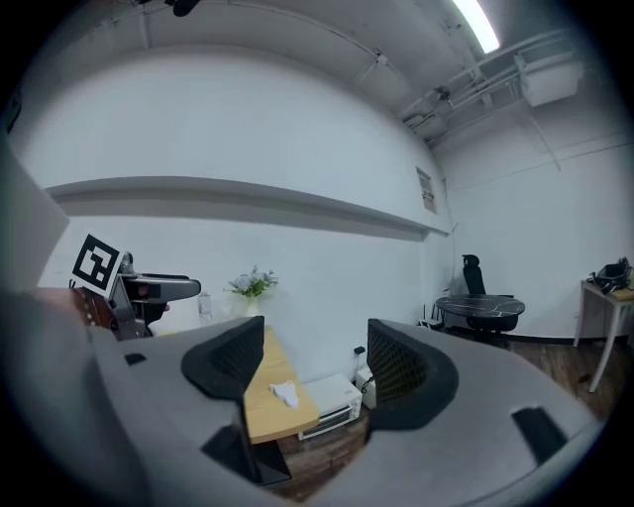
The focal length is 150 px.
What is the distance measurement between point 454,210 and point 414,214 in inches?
49.01

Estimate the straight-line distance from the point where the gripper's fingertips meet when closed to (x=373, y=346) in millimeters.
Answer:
51

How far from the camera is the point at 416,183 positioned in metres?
1.420

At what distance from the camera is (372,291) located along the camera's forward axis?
114.7cm

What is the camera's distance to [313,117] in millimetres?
879

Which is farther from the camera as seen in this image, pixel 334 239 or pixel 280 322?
pixel 334 239

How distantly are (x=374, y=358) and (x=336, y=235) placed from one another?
3.234 ft

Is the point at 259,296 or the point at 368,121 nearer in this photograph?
the point at 259,296

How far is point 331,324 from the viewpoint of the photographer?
0.945m

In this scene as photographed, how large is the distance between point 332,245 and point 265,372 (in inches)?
31.70

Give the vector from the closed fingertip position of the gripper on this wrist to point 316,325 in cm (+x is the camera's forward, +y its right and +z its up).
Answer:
(79.0, 0.1, -44.0)

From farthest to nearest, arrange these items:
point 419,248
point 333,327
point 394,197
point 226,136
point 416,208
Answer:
1. point 419,248
2. point 416,208
3. point 394,197
4. point 333,327
5. point 226,136

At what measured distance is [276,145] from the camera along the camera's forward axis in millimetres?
733

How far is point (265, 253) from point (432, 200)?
2058mm

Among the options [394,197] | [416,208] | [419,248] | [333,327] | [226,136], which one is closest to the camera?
[226,136]

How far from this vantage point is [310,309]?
89.2 centimetres

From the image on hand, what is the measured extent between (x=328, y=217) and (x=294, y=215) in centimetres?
24.6

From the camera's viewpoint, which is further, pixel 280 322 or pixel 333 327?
pixel 333 327

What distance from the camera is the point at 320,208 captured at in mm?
1005

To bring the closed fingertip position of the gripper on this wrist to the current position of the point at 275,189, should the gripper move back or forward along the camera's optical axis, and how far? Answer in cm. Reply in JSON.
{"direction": "forward", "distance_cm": 62.6}

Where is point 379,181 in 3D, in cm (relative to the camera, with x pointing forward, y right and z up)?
(109.4, 50.3, 53.9)

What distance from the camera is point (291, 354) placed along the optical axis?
2.620 feet

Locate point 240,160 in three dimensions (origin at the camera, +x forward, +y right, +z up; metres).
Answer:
(0.634, -0.384, 0.437)

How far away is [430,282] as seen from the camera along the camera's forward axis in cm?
150.9

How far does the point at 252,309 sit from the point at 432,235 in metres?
2.058

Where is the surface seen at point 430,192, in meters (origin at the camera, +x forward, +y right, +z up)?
(1.620, 1.481, 0.734)

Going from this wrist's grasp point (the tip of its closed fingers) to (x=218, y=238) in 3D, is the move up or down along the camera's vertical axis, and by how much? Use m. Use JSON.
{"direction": "up", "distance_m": 0.108}
